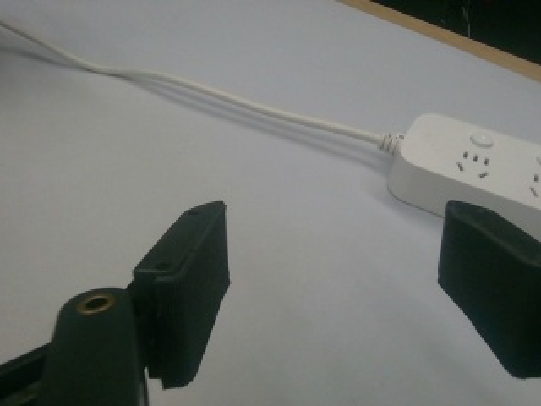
1. What's the range from the camera to the strip at [528, 181] in cm?
The strip at [528, 181] sits about 20.4 centimetres away.
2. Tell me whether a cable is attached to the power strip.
Yes, a cable is attached to the power strip.
3. depth from camera for point [95, 383]
Measure in cm.
Estimated at 5.1 centimetres.
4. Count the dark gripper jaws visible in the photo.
There are two dark gripper jaws visible.
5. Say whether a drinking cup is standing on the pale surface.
No, there is no drinking cup on the pale surface.
6. Which of point [482, 92] or point [445, 131] is the shorter distance from the camera?
Should be point [445, 131].
7. What depth would a depth sensor at the camera report for point [70, 330] in cm?
Estimated at 6.1 centimetres.
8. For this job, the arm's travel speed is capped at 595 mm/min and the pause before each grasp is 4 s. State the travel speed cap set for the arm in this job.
595 mm/min
